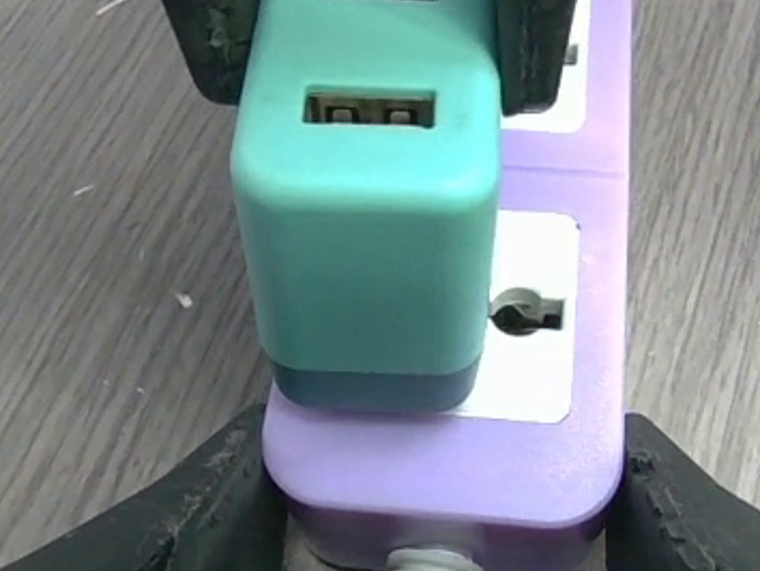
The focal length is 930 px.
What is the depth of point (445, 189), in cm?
8.4
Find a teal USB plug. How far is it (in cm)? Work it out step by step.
Pixel: (370, 95)
Edges: (232, 168), (501, 168)
Apparent span = 501 − 232 = 269 px
Actual span ≈ 2.5 cm
Depth = focal length × actual span / apparent span = 930 × 2.5 / 269 = 8.6 cm
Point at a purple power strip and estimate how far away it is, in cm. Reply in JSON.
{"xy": [490, 490], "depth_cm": 11.6}
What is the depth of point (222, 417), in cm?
16.3
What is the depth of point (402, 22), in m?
0.094
